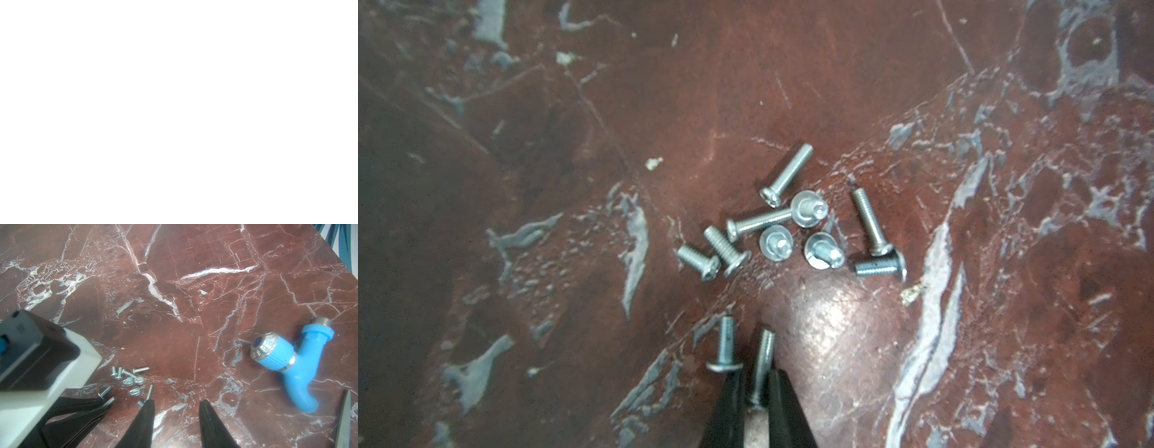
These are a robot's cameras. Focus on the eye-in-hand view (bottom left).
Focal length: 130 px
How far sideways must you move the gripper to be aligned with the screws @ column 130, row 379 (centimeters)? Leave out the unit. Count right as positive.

-6.7

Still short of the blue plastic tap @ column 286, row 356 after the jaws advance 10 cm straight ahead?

no

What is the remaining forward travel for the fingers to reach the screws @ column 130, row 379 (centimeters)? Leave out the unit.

7.1

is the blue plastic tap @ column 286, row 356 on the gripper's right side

yes

